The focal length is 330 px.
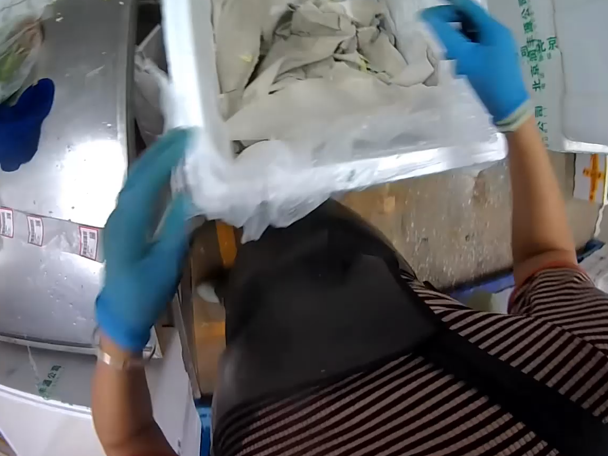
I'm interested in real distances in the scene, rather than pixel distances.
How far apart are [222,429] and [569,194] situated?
242.5 centimetres

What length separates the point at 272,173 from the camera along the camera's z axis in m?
0.343

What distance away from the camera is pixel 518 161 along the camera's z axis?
0.288 metres

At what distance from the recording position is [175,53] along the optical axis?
308mm

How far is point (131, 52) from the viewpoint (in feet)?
1.700

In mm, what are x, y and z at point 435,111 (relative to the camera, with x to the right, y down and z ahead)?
(181, -156, 399)

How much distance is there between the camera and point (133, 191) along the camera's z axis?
0.223 m

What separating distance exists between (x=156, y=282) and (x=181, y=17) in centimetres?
28.8

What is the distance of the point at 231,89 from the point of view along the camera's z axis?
0.565m

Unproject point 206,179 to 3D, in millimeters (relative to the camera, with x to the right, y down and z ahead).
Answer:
(-109, -53, 349)

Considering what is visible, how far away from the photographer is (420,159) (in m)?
0.381

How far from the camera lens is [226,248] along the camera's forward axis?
4.654 feet

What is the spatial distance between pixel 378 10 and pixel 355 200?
0.988 m

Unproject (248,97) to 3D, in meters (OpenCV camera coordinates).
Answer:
(-0.096, -0.224, 0.527)

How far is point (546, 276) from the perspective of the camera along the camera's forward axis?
243 mm
